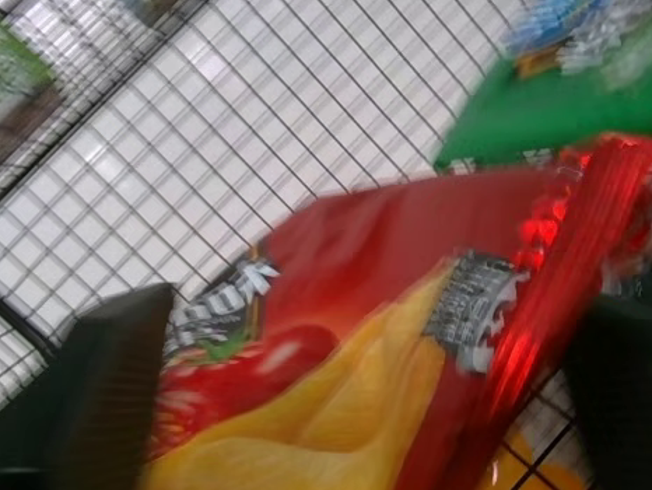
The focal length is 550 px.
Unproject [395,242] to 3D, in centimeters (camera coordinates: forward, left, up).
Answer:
(11.6, -1.4, 0.0)

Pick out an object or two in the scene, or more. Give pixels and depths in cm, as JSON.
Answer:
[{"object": "red bag", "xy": [351, 338], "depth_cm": 10.4}]

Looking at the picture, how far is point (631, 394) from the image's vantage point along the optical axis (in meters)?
0.074

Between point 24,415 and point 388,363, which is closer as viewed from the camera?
point 24,415

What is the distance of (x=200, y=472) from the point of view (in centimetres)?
8.7

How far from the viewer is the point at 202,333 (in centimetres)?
15.2

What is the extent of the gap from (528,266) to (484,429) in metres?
0.023

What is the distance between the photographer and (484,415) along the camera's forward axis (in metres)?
0.070

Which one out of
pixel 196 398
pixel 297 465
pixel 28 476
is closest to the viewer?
pixel 28 476

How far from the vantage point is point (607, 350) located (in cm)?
7.7

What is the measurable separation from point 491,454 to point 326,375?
0.037 metres

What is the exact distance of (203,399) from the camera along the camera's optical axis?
121 millimetres

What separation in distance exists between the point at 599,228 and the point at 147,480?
0.250ft

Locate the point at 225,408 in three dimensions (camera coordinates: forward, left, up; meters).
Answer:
(0.112, 0.020, -0.033)

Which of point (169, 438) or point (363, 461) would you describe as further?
point (169, 438)

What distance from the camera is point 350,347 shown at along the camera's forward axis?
0.102m

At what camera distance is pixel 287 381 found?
0.355 ft
